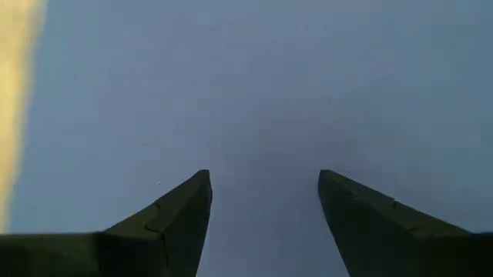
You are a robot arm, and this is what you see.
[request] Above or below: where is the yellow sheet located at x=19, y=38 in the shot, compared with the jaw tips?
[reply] Above
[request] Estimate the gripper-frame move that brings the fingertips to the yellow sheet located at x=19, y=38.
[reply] Left by 16.5 centimeters; up by 6.1 centimeters; forward by 8.6 centimeters
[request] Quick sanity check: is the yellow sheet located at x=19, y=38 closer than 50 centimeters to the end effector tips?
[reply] Yes
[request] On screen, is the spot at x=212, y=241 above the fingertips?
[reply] No
